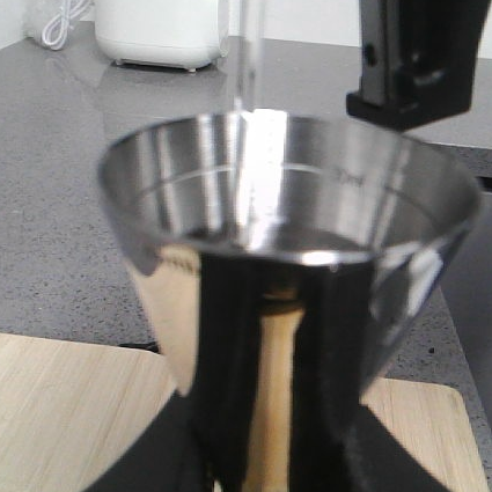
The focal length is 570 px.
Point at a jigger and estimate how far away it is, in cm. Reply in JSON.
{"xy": [286, 239], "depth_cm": 10.6}
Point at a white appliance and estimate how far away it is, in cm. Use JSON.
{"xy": [168, 24], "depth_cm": 89.1}
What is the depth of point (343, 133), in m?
0.101
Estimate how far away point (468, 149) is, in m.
0.739
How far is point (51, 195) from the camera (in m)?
0.528
